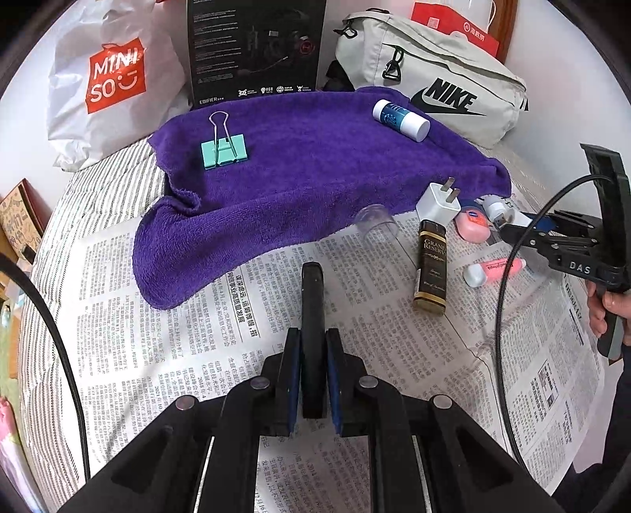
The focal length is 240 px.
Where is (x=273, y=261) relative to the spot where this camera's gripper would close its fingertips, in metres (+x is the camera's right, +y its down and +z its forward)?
(-0.024, -0.042, 0.022)

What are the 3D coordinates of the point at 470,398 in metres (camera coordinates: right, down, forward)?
(0.093, 0.073, 0.105)

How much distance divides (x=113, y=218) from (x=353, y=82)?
43.3cm

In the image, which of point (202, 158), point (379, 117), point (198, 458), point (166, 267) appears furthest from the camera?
point (379, 117)

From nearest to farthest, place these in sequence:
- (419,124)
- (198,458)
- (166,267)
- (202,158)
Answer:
(198,458)
(166,267)
(202,158)
(419,124)

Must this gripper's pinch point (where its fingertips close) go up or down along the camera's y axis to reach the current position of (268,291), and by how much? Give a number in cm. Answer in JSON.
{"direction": "up", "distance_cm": 2.5}

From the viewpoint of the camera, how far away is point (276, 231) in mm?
145

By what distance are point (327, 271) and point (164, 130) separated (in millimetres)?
231

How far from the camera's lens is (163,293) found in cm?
12.2

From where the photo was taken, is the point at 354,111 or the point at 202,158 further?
the point at 354,111

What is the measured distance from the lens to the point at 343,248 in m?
0.163

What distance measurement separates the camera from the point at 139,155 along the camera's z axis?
0.225m

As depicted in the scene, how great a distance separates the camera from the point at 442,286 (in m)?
0.140

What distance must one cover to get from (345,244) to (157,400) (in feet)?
0.502

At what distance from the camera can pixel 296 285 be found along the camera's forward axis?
0.473 ft

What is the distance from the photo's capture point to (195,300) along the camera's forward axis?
0.436ft

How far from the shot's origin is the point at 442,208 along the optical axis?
0.534 feet

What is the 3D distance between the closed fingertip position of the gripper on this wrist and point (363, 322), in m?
0.030

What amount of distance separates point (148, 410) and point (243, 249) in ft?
0.366

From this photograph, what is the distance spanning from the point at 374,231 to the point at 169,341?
15.5cm

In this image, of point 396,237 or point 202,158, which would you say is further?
point 202,158

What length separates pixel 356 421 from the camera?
0.062 meters

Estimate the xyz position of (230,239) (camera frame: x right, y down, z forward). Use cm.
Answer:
(-4.6, -2.0, 13.1)

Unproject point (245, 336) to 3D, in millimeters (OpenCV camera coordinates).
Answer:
(-36, 34, 124)

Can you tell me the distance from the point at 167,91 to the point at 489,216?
430 mm

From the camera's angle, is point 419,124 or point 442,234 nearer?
point 442,234

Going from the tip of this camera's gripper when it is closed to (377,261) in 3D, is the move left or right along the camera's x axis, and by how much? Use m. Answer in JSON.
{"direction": "right", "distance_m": 0.044}
